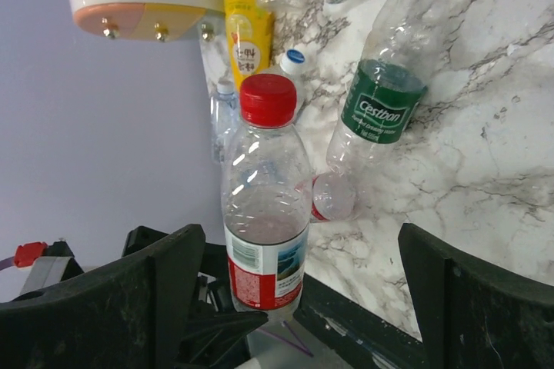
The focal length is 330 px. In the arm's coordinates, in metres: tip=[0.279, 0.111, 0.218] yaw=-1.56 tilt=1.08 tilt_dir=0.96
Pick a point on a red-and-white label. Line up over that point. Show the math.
Red-and-white label: at (265, 267)
Spot straight below the gripper: (526, 161)
Offset right in the picture ≈ -0.077 m
Offset up in the picture ≈ -0.068 m
Picture right, in the arm's axes = (cos(yaw), sin(yaw)) = (cos(-1.56), sin(-1.56)) = (0.011, -1.000)
Picture up, in the arm's axes = (-sin(yaw), cos(yaw)) = (1.000, 0.011)
Move = offset right × picture right + offset up × picture up = -0.077 × (0.011, -1.000) + (-0.068) × (1.000, 0.011) = (-0.069, 0.076) m
Target = tip + move = (0.279, 0.111) + (-0.069, 0.076) = (0.210, 0.187) m
Length of the move = √((-0.069)² + 0.076²) = 0.103 m
Lined up to begin with (within 0.02 m)? 0.103 ≥ 0.02, so no
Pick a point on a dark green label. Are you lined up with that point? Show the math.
Dark green label: at (378, 107)
Spot straight below the gripper: (526, 161)
Offset right in the picture ≈ -0.109 m
Offset up in the picture ≈ 0.034 m
Picture right, in the arm's axes = (cos(yaw), sin(yaw)) = (cos(-1.56), sin(-1.56)) = (0.011, -1.000)
Picture up, in the arm's axes = (-sin(yaw), cos(yaw)) = (1.000, 0.011)
Move = offset right × picture right + offset up × picture up = -0.109 × (0.011, -1.000) + 0.034 × (1.000, 0.011) = (0.033, 0.109) m
Target = tip + move = (0.279, 0.111) + (0.033, 0.109) = (0.312, 0.220) m
Length of the move = √(0.033² + 0.109²) = 0.114 m
Lined up (within 0.02 m)? 0.114 ≥ 0.02, so no
